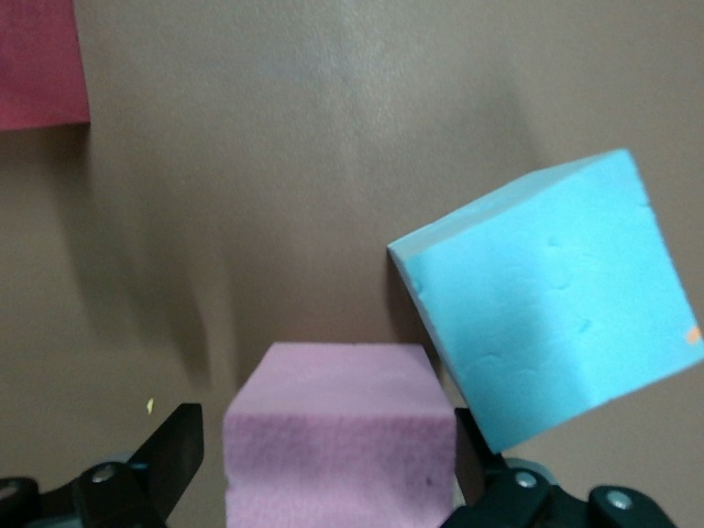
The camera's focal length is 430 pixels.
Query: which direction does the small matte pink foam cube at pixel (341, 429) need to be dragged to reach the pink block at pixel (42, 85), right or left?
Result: left
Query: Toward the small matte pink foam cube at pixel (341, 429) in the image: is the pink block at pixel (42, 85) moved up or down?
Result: down
